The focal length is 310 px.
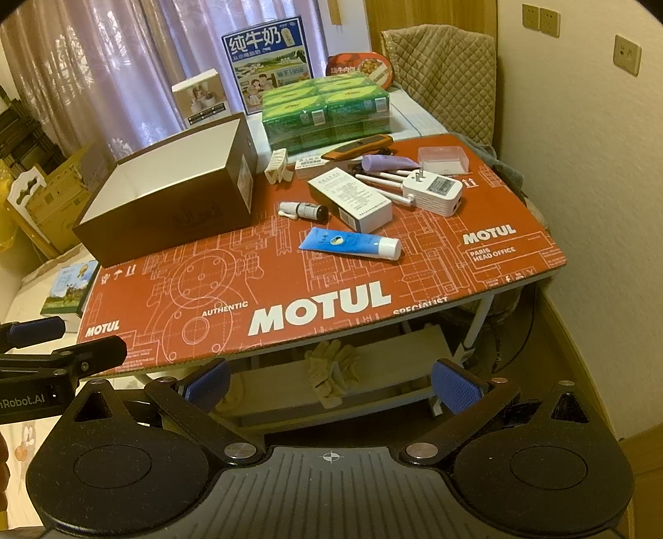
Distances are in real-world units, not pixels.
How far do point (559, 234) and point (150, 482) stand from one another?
119.5 cm

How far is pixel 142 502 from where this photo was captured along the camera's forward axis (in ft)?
0.12

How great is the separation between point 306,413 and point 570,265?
0.99 meters

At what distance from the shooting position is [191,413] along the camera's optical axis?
0.07 meters

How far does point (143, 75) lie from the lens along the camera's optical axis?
1.22 m

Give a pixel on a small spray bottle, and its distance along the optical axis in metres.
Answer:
(302, 210), 0.469 metres

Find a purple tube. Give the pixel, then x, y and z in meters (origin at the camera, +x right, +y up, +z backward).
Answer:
[381,163], at (0.086, 0.209, -0.493)

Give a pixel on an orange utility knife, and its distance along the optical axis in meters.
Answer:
(356, 148), 0.523 meters

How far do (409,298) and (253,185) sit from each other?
389 mm

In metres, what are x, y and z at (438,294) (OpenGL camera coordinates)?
(0.130, -0.010, -0.360)

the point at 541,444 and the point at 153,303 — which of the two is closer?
the point at 541,444

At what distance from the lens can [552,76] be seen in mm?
602

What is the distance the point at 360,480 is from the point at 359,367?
0.70 metres

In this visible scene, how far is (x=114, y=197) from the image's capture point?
0.56 metres

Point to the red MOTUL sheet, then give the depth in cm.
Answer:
[290, 286], 40.7 cm

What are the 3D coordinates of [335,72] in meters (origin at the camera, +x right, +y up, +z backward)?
(0.013, 0.655, -0.784)

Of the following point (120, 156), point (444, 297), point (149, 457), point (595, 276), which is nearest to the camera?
point (149, 457)

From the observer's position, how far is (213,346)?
36.7cm

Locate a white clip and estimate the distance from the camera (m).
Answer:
(278, 165), 0.526 m

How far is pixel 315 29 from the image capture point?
1.27 m

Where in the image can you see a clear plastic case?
[443,159]

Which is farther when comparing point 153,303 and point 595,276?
point 595,276

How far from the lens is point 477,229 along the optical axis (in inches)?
16.20
